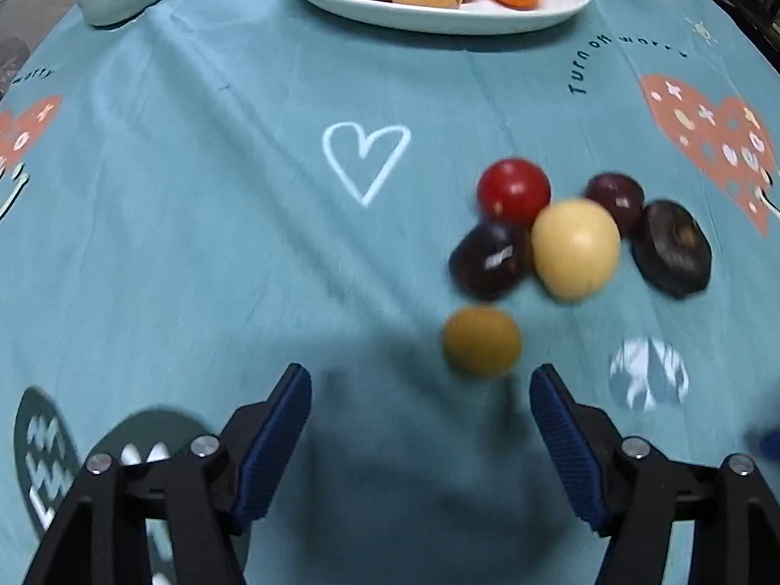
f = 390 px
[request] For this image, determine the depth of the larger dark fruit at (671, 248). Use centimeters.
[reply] The larger dark fruit at (671, 248) lies at roughly 14.8 cm from the camera.
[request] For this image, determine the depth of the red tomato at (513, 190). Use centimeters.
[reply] The red tomato at (513, 190) lies at roughly 15.1 cm from the camera.
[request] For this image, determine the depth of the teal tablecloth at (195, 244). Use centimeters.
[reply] The teal tablecloth at (195, 244) lies at roughly 15.3 cm from the camera.
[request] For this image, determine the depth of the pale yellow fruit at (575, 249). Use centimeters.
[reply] The pale yellow fruit at (575, 249) lies at roughly 13.4 cm from the camera.
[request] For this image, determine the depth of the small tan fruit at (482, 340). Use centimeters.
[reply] The small tan fruit at (482, 340) lies at roughly 12.8 cm from the camera.
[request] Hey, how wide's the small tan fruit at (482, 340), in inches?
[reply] For the small tan fruit at (482, 340), the width is 1.1 in.
